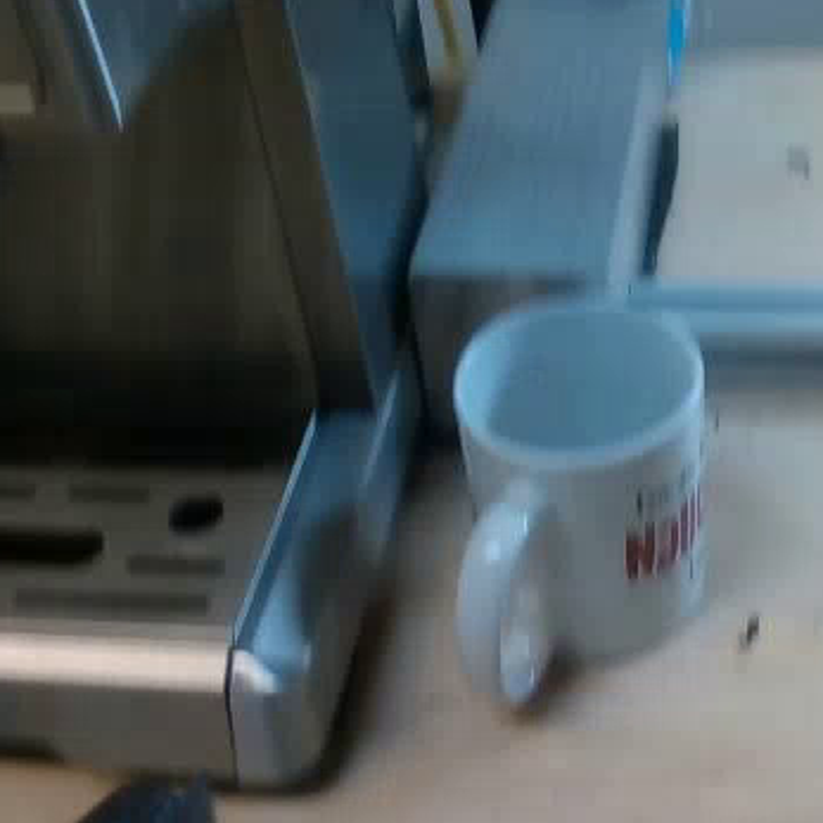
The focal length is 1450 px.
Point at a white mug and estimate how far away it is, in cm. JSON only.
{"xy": [582, 397], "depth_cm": 51.3}
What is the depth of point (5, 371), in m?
0.55
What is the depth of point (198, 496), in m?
0.50
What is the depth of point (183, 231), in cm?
49.2
